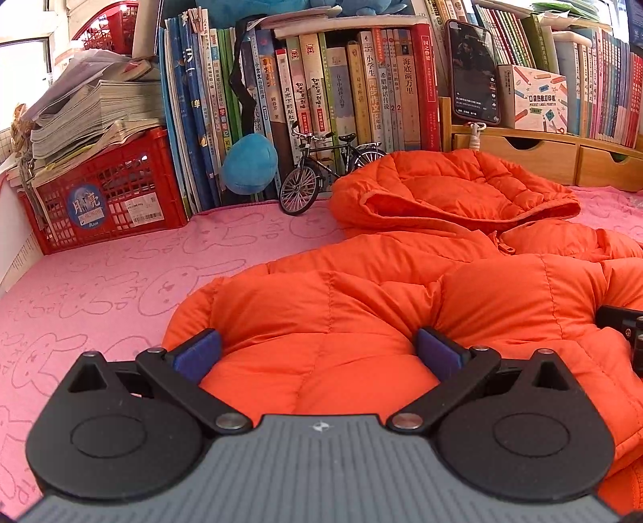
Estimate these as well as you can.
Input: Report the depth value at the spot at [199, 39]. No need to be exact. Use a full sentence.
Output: The z-distance from the camera to the spot at [199, 39] is 0.28 metres.
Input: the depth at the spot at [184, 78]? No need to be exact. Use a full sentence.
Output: Relative to the camera, the spot at [184, 78] sits at a depth of 0.30 metres.
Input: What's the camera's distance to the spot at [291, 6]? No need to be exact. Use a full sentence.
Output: The camera is separated from the spot at [291, 6] by 0.29 metres.
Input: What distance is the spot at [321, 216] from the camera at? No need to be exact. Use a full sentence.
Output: The range from the camera to the spot at [321, 216] is 0.35 metres.
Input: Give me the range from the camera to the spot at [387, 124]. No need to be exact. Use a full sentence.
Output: In this image, the depth of the spot at [387, 124] is roughly 0.37 metres.
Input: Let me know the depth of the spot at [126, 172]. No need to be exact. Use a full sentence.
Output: As far as I can tell, the spot at [126, 172] is 0.35 metres from the camera.
